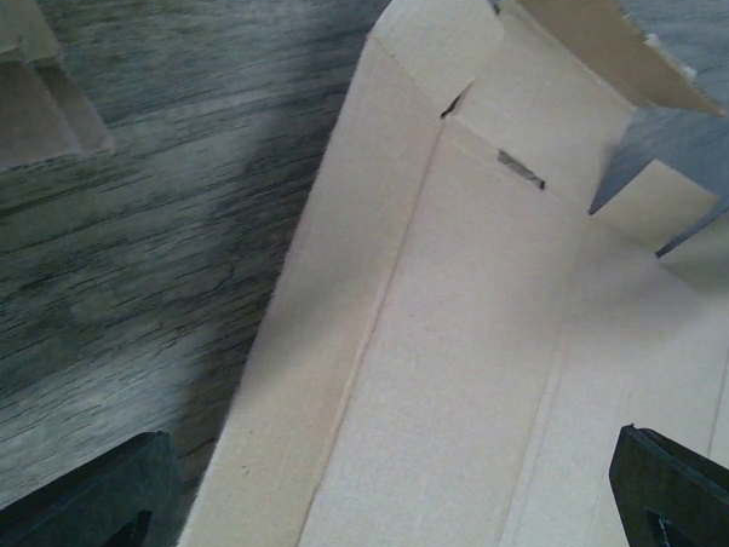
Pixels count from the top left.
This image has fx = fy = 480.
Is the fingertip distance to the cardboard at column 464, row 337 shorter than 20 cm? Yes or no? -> Yes
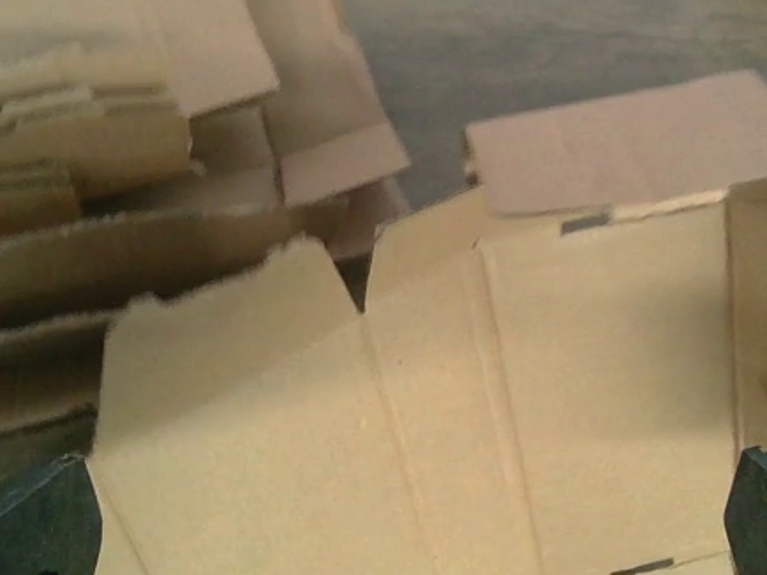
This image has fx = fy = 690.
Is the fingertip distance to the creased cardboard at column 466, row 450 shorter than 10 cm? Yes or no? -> No
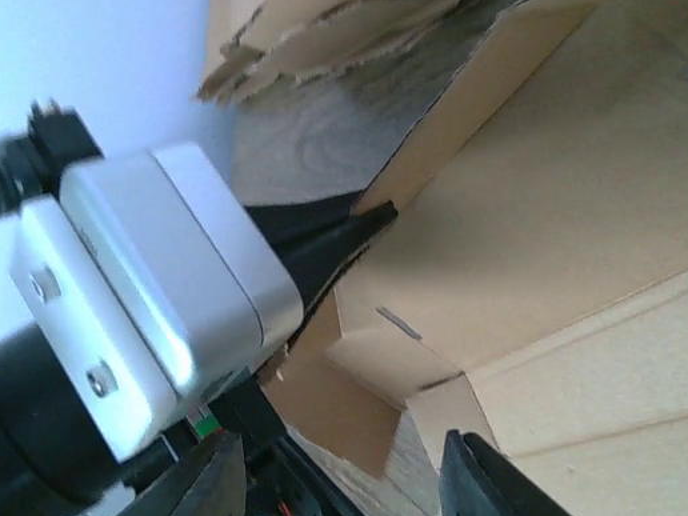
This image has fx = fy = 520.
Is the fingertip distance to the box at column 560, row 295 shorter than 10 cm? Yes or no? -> No
